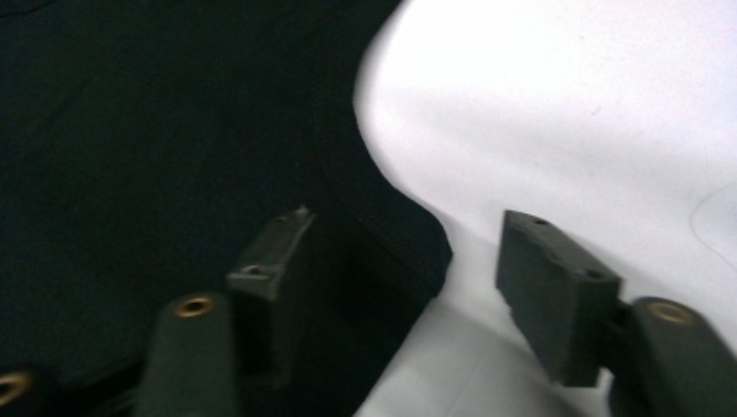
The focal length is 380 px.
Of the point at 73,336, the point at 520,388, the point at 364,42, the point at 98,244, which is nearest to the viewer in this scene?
the point at 520,388

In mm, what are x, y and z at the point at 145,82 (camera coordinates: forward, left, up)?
(180, 107, 60)

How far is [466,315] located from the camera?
105 millimetres

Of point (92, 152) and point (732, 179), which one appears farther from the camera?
point (92, 152)

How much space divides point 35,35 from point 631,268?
317mm

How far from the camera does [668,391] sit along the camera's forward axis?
50 millimetres

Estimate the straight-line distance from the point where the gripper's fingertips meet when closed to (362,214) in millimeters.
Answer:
14

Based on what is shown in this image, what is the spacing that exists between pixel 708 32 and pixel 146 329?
19.8 centimetres

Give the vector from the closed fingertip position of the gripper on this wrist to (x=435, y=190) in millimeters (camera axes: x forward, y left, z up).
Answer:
(12, -13, 12)

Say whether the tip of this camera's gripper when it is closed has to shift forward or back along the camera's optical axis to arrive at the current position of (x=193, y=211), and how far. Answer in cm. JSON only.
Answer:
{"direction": "forward", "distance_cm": 2.4}

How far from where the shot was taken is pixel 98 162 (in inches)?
6.37

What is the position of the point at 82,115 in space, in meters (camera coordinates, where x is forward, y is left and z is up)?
(0.180, 0.137, 0.045)

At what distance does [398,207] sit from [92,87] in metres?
0.174

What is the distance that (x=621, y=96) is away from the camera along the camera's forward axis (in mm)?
124

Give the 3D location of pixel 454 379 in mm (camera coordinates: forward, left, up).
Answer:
(98, -23, -45)

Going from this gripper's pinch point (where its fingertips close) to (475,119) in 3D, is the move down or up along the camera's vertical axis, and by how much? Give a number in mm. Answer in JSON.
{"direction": "up", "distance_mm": 38}

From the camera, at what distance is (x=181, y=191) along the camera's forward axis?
141mm

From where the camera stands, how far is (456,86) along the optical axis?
0.463ft

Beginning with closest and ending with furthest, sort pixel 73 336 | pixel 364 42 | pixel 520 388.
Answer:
pixel 520 388 → pixel 73 336 → pixel 364 42

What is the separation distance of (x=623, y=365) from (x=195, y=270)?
0.382ft

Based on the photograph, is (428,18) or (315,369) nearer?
(315,369)

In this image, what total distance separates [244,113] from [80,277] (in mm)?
84

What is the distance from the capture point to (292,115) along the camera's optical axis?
5.75 inches

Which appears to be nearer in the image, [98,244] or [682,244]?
[682,244]

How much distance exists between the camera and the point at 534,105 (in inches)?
5.11

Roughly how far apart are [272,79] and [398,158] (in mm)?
68

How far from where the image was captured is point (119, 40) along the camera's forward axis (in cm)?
20.1
